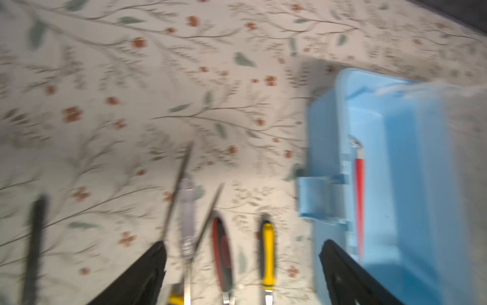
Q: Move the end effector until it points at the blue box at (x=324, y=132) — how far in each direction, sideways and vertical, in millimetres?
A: Right: 99 mm / up: 16 mm
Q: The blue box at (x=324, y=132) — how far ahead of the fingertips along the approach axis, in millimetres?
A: 131 mm
